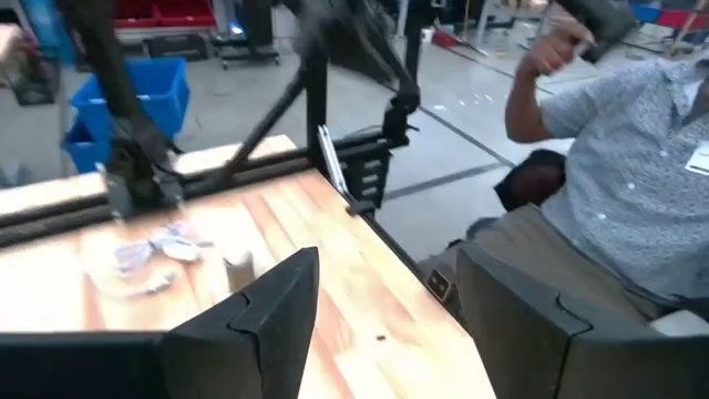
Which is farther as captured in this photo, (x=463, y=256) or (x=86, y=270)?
(x=86, y=270)

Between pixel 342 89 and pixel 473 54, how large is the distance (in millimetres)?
2549

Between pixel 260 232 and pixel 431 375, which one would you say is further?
pixel 260 232

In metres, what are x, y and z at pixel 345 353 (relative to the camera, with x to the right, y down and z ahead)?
(-0.017, 0.209, 0.499)

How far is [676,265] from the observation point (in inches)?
29.45

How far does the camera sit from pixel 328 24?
37.4 cm

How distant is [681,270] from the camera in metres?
0.753

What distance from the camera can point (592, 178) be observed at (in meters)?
0.829

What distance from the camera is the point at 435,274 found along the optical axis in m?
0.570

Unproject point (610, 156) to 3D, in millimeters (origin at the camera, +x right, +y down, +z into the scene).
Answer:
(554, -101, 777)

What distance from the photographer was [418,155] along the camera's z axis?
2661 millimetres

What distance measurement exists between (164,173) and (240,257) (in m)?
0.308

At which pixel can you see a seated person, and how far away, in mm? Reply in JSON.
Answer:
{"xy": [632, 166], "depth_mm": 748}

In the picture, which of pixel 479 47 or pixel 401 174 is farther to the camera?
pixel 479 47

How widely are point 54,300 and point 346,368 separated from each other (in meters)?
0.441

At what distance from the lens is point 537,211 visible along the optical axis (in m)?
1.065

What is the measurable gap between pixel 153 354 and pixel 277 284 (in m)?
0.045

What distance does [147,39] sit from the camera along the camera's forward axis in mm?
3542
